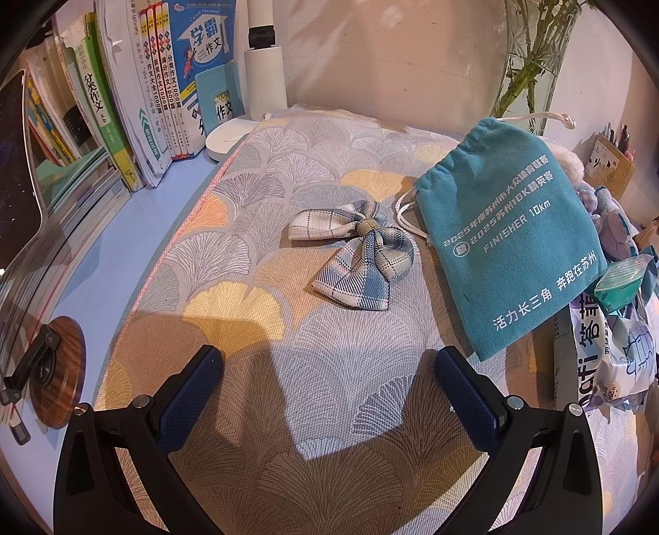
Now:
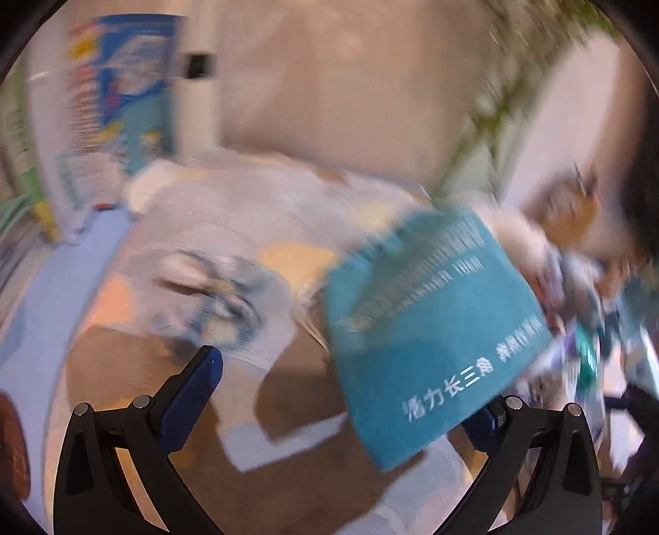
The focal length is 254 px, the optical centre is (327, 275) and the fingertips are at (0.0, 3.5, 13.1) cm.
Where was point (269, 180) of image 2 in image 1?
[340, 126]
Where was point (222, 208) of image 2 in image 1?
[304, 143]
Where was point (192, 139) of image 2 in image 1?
[261, 100]
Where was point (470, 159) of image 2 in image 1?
[512, 110]
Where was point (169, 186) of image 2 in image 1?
[252, 131]
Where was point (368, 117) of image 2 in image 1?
[417, 77]
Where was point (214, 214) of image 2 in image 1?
[299, 147]
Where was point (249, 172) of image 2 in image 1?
[321, 119]
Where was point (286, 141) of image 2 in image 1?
[345, 103]
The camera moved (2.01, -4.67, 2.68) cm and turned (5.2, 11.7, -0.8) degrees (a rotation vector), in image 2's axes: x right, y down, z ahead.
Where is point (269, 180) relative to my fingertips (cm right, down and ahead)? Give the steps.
In image 1: (340, 126)
Lens distortion: too large to triangulate
Depth by eye ≈ 21.7 cm
Right of the camera ≈ -5.2 cm
Down from the camera ≈ -8.7 cm
Offset = (right, down, depth) − fingertips = (-5.2, -8.7, 21.7) − (0.0, 3.5, 13.1) = (-5.2, -12.2, 8.6) cm
Is that point where the fingertips would close? no
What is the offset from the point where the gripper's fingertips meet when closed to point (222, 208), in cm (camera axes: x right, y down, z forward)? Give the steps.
In image 1: (304, 143)
Lens distortion: too large to triangulate
Depth by eye ≈ 18.2 cm
Right of the camera ≈ -8.2 cm
Down from the camera ≈ -5.3 cm
Offset = (right, down, depth) − fingertips = (-8.2, -5.3, 18.2) − (0.0, 3.5, 13.1) = (-8.2, -8.8, 5.1) cm
Is that point where the fingertips would close? no
